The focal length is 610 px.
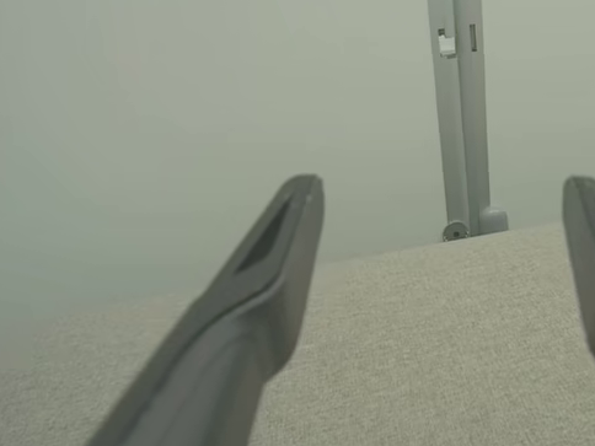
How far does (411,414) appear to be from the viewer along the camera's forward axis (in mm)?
323

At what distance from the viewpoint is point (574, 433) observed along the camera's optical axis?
0.286 metres

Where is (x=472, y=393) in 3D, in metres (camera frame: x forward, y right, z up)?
(0.325, 0.095, -0.093)

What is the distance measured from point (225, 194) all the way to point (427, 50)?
0.311 m

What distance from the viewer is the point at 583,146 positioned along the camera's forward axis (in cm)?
78.8

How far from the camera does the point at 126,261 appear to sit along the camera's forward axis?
2.712 feet

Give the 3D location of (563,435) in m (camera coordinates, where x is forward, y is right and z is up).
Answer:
(0.286, 0.130, -0.105)

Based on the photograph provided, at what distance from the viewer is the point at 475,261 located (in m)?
0.464

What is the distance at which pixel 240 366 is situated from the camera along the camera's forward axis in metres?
0.078

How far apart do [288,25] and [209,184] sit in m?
0.221

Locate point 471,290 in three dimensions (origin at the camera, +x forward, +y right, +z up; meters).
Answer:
(0.417, 0.122, -0.049)

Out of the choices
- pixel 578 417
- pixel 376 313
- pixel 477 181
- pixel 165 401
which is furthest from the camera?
pixel 477 181

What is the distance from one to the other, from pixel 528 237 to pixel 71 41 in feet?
1.769

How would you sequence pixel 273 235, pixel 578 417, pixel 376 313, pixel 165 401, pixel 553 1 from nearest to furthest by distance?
1. pixel 165 401
2. pixel 273 235
3. pixel 578 417
4. pixel 376 313
5. pixel 553 1

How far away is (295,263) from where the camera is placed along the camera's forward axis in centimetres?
9.2

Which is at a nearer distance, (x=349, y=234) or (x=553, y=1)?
(x=553, y=1)

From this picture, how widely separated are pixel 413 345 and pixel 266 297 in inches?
12.17

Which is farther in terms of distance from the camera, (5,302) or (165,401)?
(5,302)

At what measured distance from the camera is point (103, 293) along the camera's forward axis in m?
0.841

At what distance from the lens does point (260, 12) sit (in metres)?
0.702

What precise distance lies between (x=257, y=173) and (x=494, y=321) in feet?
1.507

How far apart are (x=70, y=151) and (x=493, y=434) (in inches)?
24.35

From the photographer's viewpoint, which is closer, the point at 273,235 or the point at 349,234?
the point at 273,235
